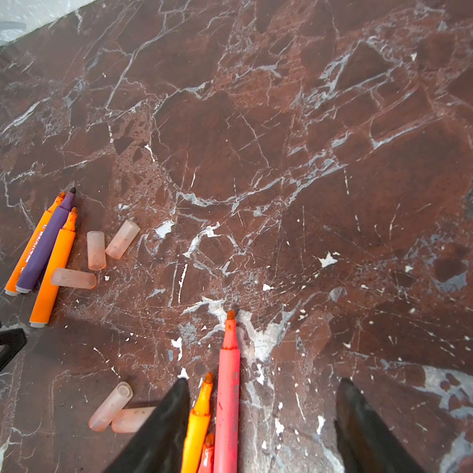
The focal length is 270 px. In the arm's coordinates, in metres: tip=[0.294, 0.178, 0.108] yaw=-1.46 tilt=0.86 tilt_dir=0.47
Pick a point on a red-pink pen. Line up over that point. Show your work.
Red-pink pen: at (229, 401)
Going straight down, the gripper lands at: (311, 362)
Error right in the picture: about -0.055 m
Error up in the picture: about -0.023 m
Picture right, in the arm's axes = (cos(yaw), sin(yaw)) = (cos(-1.46), sin(-1.46)) = (0.111, -0.994)
Picture up, in the arm's axes = (-sin(yaw), cos(yaw)) = (0.994, 0.111)
Move = error right * picture right + error up * picture up = -0.055 * (0.111, -0.994) + (-0.023) * (0.994, 0.111) = (-0.029, 0.052) m
Target = tip + move = (0.294, 0.178) + (-0.029, 0.052) = (0.265, 0.230) m
Distance to move = sqrt((-0.029)^2 + 0.052^2) = 0.060 m
Lined up before the move (within 0.02 m)? 0.060 >= 0.02, so no
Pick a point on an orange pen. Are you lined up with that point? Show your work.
Orange pen: at (199, 422)
Going straight down, the gripper lands at: (311, 362)
Error right in the picture: about -0.079 m
Error up in the picture: about -0.037 m
Picture right, in the arm's axes = (cos(yaw), sin(yaw)) = (cos(-1.46), sin(-1.46)) = (0.111, -0.994)
Picture up, in the arm's axes = (-sin(yaw), cos(yaw)) = (0.994, 0.111)
Move = error right * picture right + error up * picture up = -0.079 * (0.111, -0.994) + (-0.037) * (0.994, 0.111) = (-0.046, 0.074) m
Target = tip + move = (0.294, 0.178) + (-0.046, 0.074) = (0.248, 0.252) m
Distance to move = sqrt((-0.046)^2 + 0.074^2) = 0.087 m
Lined up (within 0.02 m)? 0.087 >= 0.02, so no
